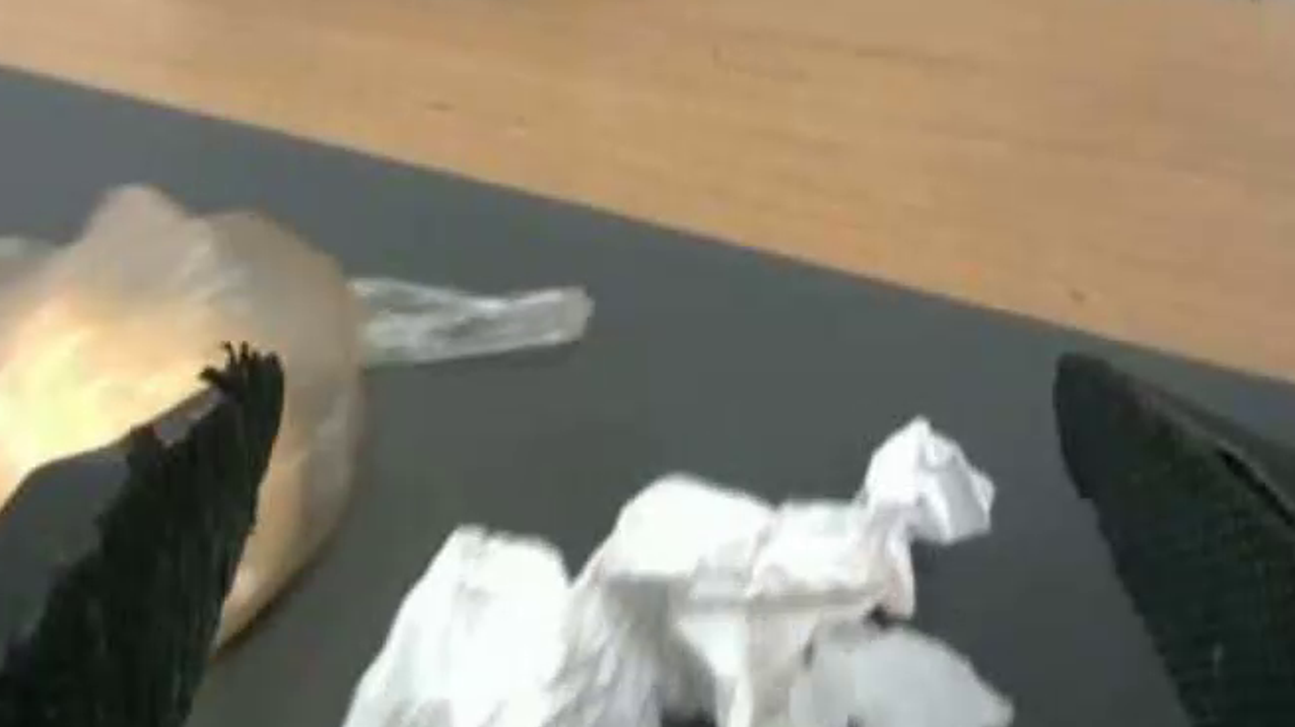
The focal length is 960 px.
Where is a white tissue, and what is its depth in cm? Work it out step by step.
Pixel: (724, 607)
Edges: (348, 717), (913, 591)
Apparent size = √((913 − 348)² + (717 − 591)²) = 579 px
Physical size ≈ 11.8 cm
Distance from the camera = focal length × physical size ÷ apparent size = 960 × 11.8 ÷ 579 = 19.6 cm
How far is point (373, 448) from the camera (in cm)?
25.1
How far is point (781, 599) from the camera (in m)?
0.19
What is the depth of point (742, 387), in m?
0.26
